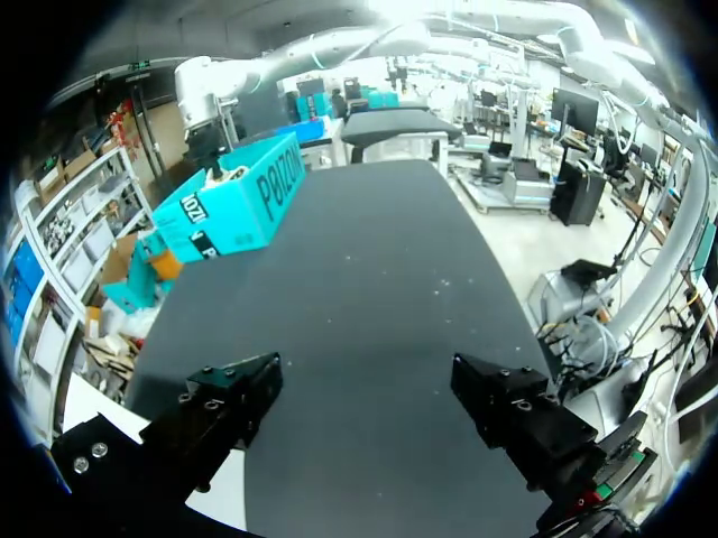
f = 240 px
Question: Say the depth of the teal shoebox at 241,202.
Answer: 376 millimeters

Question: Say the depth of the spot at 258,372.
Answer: 83 millimeters

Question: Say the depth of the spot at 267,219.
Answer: 453 millimeters

